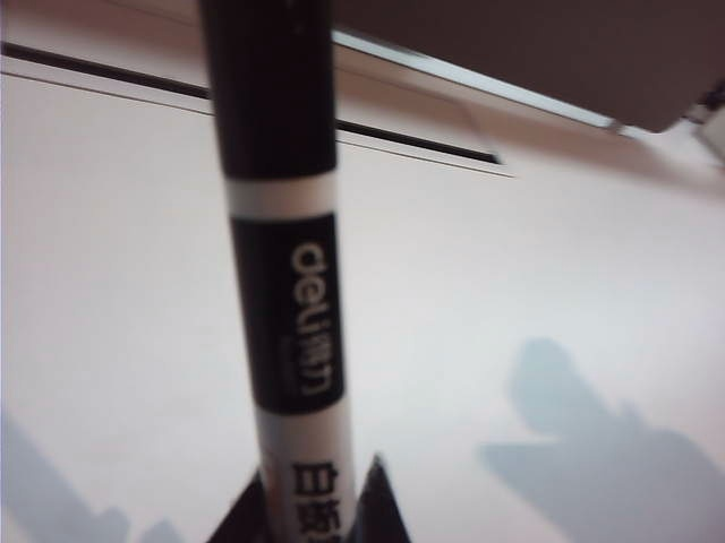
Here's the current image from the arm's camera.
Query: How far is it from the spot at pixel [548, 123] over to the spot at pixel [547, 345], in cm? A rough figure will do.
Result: about 39 centimetres
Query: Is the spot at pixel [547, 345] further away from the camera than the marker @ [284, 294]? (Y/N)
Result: Y
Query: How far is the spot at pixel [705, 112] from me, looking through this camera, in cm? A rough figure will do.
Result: about 104 centimetres
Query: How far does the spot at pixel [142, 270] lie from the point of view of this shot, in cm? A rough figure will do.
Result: about 22 centimetres
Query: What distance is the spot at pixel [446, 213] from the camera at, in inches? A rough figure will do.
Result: about 15 inches
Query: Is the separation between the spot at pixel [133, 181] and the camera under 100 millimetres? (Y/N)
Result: N
